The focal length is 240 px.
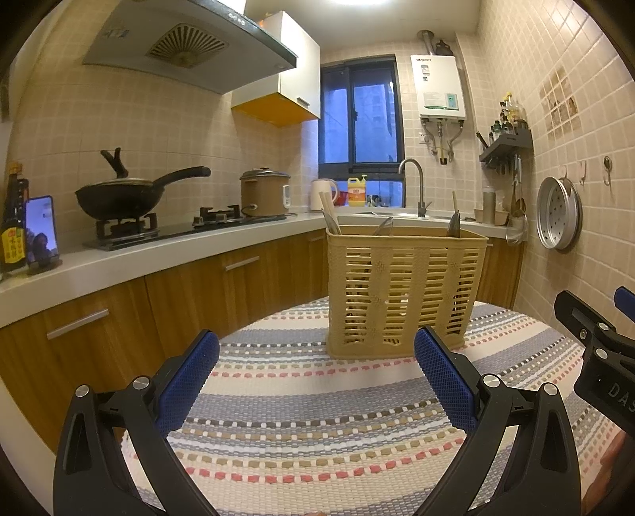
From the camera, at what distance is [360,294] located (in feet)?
0.831

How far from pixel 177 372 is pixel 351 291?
20.1cm

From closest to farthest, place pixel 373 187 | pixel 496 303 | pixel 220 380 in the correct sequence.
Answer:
pixel 220 380 < pixel 496 303 < pixel 373 187

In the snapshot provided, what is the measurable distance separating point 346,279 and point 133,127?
1132 mm

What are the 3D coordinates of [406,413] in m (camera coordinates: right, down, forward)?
(0.083, 0.141, 0.186)

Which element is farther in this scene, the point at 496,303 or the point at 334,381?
the point at 496,303

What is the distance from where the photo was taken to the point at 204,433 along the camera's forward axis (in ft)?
0.525

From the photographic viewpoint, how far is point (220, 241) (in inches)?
22.60

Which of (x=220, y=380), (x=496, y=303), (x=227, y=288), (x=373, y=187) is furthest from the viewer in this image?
(x=373, y=187)

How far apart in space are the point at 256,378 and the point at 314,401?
70 millimetres

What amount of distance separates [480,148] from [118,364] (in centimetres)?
200.6

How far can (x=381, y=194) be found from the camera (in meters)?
1.798

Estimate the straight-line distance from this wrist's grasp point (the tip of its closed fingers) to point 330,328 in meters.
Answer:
0.152

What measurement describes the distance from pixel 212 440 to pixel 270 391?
82 mm

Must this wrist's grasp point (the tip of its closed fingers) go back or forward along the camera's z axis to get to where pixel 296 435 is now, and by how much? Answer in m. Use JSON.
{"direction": "forward", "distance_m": 0.040}

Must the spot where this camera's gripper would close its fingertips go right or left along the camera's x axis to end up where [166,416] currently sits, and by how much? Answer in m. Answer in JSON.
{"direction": "left", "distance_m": 0.048}

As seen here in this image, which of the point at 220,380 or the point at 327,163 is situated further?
the point at 327,163

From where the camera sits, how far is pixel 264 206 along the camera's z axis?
3.878ft

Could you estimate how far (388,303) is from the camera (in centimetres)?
25.3

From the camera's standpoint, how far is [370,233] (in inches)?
11.93

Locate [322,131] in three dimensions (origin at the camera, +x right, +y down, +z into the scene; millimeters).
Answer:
(41, -1136, 1904)

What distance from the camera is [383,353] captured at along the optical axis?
27.0cm

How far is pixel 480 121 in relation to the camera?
1.169m

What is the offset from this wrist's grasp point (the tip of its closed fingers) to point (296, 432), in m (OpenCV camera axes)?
(-0.018, 0.111, 0.043)

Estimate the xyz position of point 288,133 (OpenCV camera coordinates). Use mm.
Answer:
(-220, -980, 1664)

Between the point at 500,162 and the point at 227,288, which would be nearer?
the point at 227,288

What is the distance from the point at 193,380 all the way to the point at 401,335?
0.239 m
